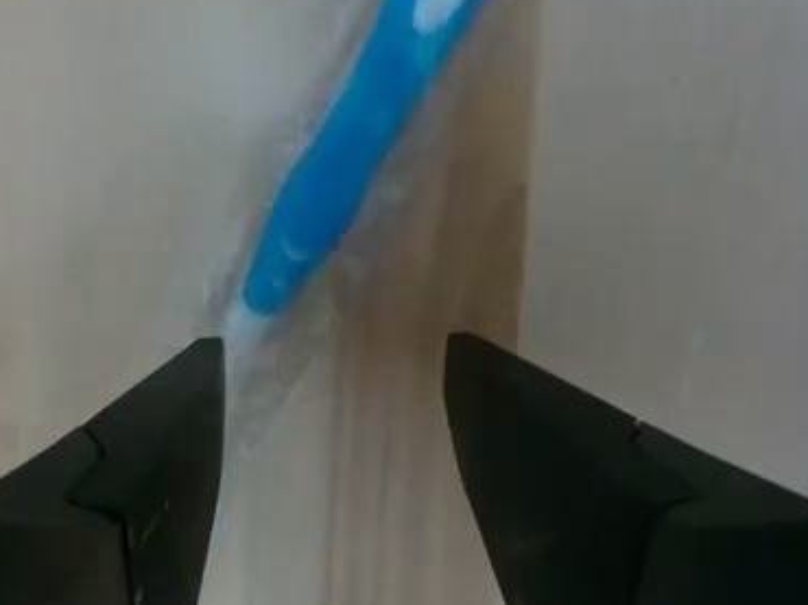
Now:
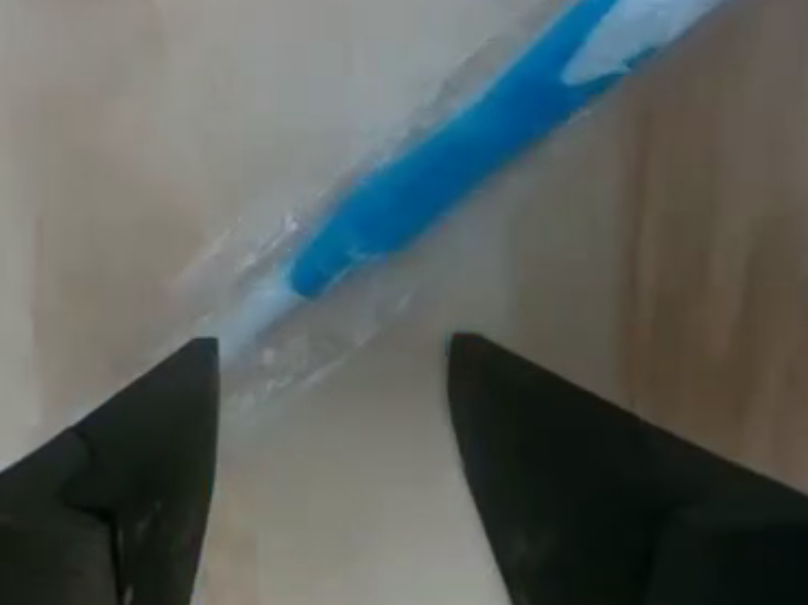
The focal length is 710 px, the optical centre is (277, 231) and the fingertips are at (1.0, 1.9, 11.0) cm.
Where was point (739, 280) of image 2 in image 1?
[443, 207]
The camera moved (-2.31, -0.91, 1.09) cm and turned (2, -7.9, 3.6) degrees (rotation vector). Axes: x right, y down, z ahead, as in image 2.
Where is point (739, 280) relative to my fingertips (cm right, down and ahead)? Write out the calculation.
Same point in image 1: (443, 207)
Lens distortion: small
Without the rotation = (443, 207) rotated by (-2, 7.9, -3.6) degrees = (549, 217)
Shift in x = 549 - 739 = -190 px
Pixels from centre = 549 - 277 = 272 px
Depth = (focal length * move right - pixels from centre * move ahead) / shift = (710 * (-2.31) - 272 * 1.09) / (-190) = (-1640.1 - 296.48) / (-190) = -1936.58 / (-190) = 10.2 cm
Right of the camera = (x - centre x) * depth / focal length = (739 - 277) * 10.2 / 710 = 6.6 cm
Down from the camera = (y - centre y) * depth / focal length = (280 - 231) * 10.2 / 710 = 0.7 cm
From the fingertips = (right, down, depth) - fingertips = (6.6, 0.7, 10.2) - (1.0, 1.9, 11.0) = (5.6, -1.2, -0.8) cm
Would the fingertips close on that exact spot? no
